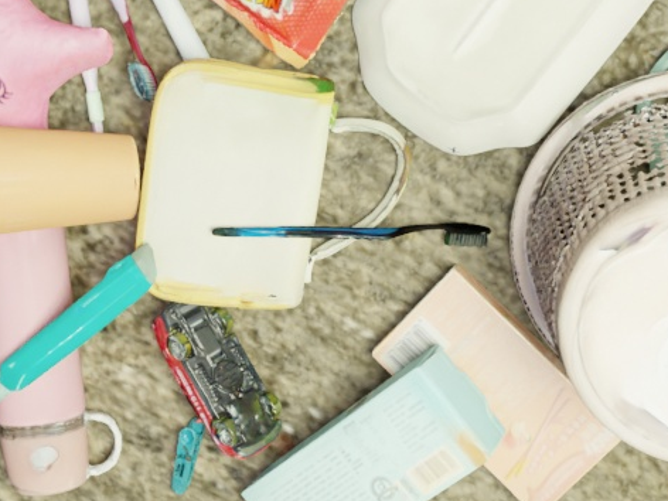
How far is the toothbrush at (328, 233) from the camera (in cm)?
86.7
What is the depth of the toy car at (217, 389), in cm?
91.0
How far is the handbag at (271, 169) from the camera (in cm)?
89.0
